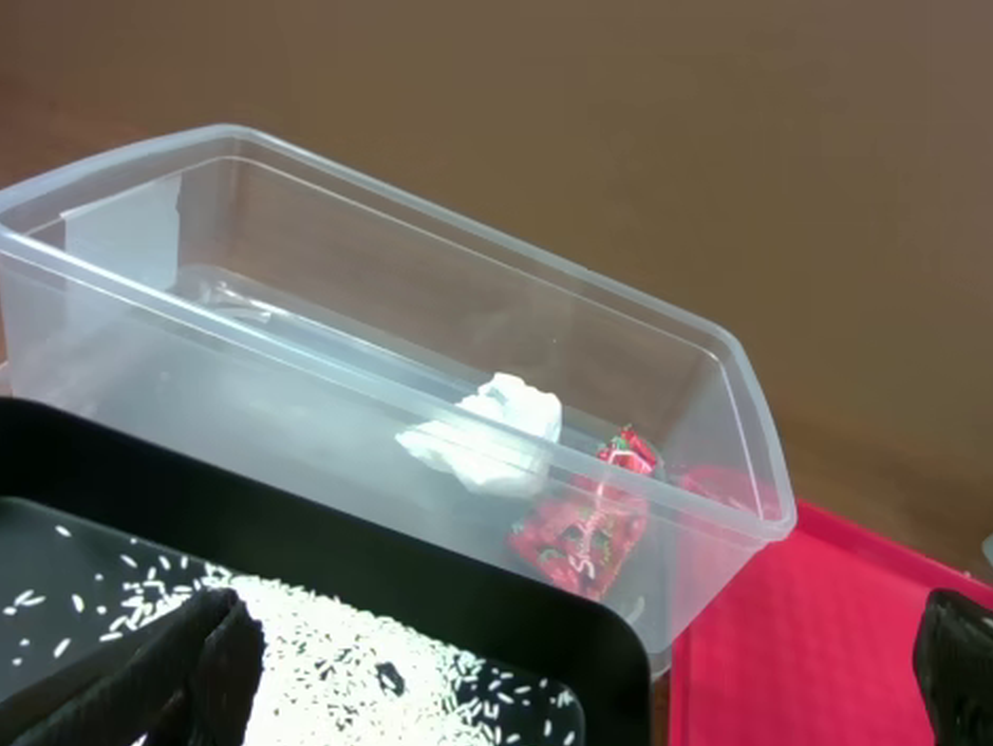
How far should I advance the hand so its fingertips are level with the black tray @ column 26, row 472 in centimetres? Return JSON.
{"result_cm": 14.2}
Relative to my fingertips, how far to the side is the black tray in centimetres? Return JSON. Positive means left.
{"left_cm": 21.1}
